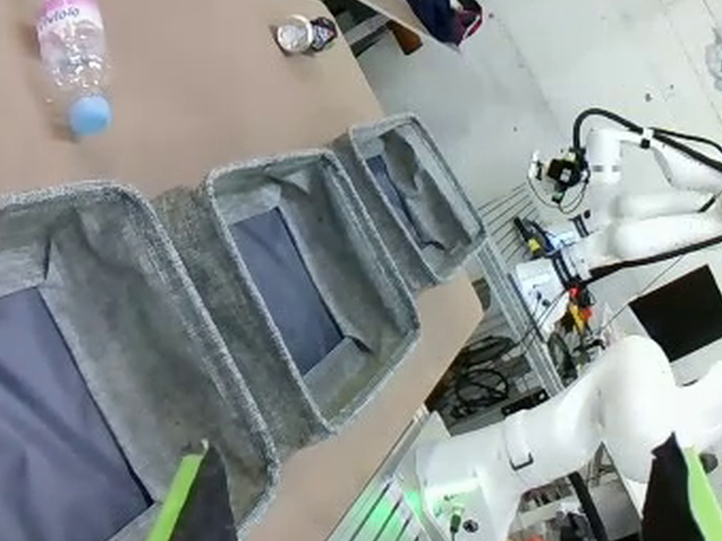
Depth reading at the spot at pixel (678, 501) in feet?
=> 0.4
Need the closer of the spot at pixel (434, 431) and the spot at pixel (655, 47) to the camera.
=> spot at pixel (434, 431)
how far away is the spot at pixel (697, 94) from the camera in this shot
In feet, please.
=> 11.4
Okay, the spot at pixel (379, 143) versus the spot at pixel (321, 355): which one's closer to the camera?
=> spot at pixel (321, 355)
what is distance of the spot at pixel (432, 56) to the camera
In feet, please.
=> 12.9
